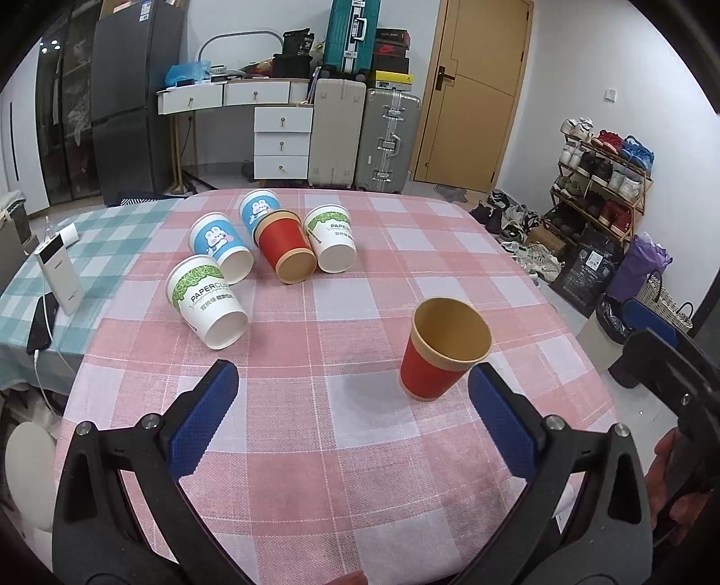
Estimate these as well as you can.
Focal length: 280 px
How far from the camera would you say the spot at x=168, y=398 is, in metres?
0.206 m
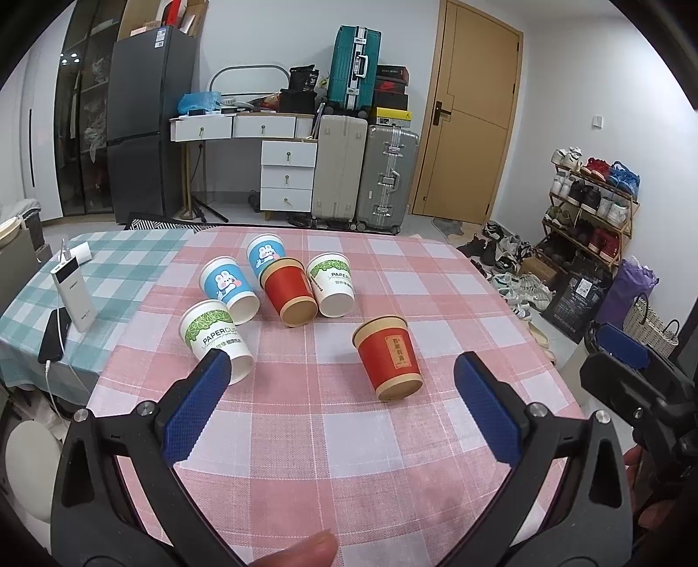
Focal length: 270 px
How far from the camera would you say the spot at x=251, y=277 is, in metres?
0.464 m
